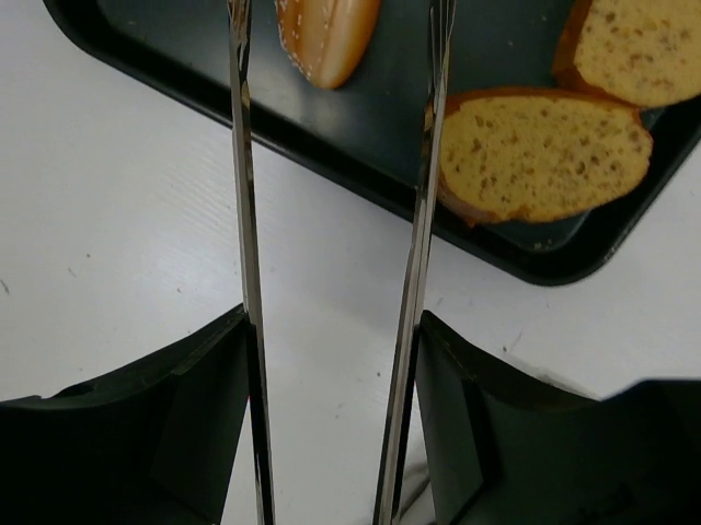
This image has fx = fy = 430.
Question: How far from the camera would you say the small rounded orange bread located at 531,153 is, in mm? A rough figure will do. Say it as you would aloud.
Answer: two hundred twenty-three millimetres

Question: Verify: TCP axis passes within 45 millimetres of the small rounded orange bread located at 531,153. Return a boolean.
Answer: false

